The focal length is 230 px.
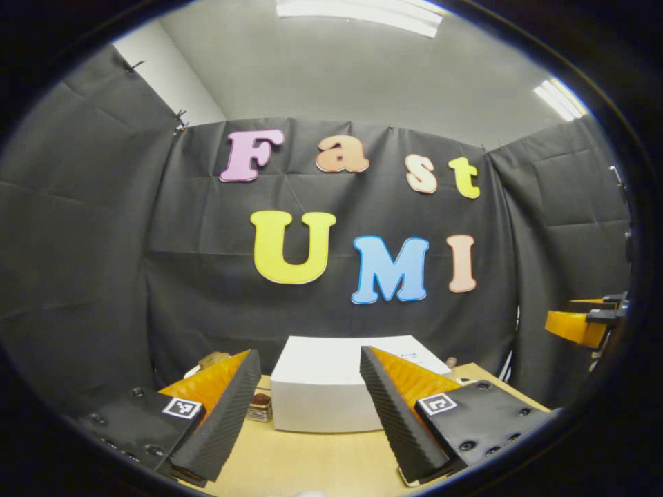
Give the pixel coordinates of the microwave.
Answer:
(324, 393)

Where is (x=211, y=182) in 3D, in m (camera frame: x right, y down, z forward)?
(-0.545, -0.352, 0.870)

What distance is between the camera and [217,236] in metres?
0.812

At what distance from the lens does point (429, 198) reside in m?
1.013

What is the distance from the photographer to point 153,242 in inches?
28.43

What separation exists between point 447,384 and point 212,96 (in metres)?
2.728

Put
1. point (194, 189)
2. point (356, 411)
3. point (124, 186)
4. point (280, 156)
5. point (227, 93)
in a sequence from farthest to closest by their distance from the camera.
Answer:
point (227, 93)
point (280, 156)
point (194, 189)
point (124, 186)
point (356, 411)

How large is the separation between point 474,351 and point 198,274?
138.4 centimetres

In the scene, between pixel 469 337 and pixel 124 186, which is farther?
pixel 469 337

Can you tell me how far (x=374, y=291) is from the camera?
87.9cm

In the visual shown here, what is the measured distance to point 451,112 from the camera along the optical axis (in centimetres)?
155.2

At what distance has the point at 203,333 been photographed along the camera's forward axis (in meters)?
0.733

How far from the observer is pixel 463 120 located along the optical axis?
1572 mm

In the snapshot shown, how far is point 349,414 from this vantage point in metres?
0.375

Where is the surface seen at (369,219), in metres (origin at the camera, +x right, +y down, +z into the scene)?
(0.168, -0.144, 0.942)

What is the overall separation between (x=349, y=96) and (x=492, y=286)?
2.099 meters

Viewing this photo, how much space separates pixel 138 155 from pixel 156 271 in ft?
2.038

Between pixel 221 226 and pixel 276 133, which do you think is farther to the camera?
pixel 276 133
